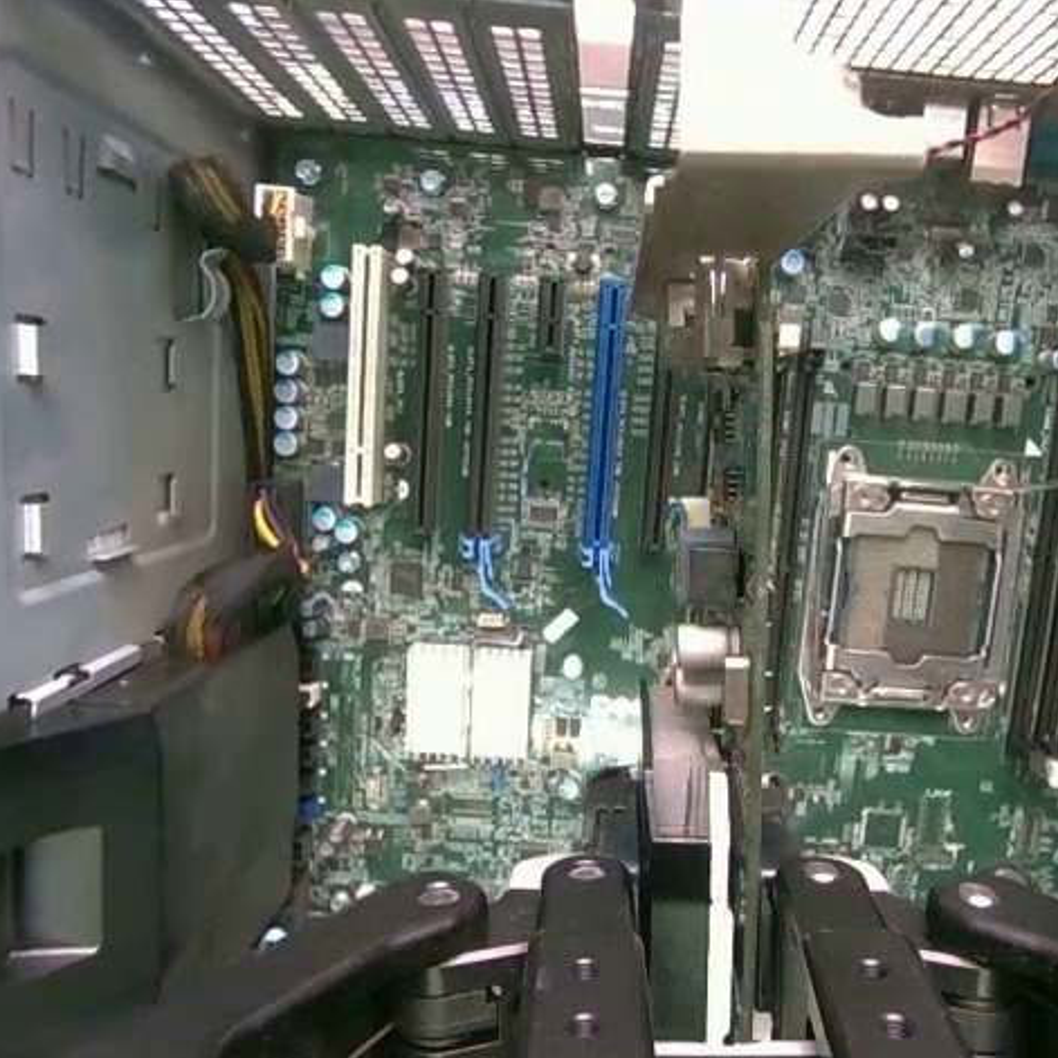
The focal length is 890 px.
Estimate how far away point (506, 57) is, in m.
0.220
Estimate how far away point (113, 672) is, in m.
0.222
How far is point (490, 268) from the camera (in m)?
0.301
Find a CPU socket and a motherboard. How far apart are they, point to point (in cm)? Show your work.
CPU socket: at (913, 558), depth ~ 31.8 cm
Motherboard: at (529, 479), depth ~ 31.2 cm
Gap across the image ~ 14.0 cm
Depth gap = 31.8 - 31.2 = 0.6 cm
Straight-line distance = sqrt(gap across the image**2 + depth gap**2) = sqrt(14.0**2 + 0.6**2) = 14.0 cm
